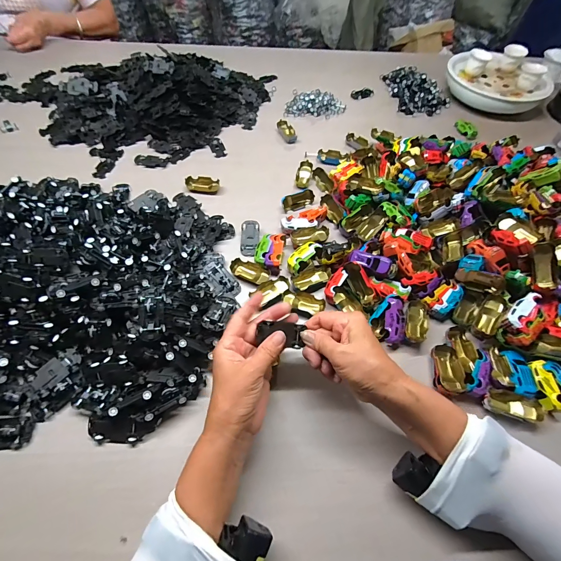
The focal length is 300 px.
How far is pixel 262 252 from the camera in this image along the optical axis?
0.479m

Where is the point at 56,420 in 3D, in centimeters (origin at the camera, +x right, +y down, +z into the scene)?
(-26.7, 16.7, 36.3)

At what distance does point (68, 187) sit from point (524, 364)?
29.46 inches

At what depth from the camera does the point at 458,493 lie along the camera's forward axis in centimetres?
29.1

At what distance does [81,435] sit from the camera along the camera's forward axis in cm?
35.3

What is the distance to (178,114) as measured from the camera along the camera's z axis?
0.651 meters

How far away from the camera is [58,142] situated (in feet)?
2.076

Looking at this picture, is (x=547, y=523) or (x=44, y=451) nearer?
(x=547, y=523)

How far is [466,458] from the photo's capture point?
287 mm

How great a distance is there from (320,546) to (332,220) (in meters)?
0.461

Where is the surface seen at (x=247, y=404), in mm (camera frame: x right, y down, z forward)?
(-32, 118, 292)

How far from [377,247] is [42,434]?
0.519 metres

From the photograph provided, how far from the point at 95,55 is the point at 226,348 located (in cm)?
99.7

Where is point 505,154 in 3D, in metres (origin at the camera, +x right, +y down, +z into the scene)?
(0.416, -0.234, 0.564)

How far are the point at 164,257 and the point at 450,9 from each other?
223.3cm

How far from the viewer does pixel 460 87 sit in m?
0.758

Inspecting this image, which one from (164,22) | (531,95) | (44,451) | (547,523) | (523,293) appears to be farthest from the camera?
(164,22)

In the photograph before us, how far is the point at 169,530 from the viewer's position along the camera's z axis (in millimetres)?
259

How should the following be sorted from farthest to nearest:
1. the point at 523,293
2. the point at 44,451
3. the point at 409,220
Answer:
the point at 409,220, the point at 523,293, the point at 44,451

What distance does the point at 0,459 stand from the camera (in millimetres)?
341

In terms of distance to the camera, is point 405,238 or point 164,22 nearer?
point 405,238

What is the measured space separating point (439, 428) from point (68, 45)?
4.109 feet
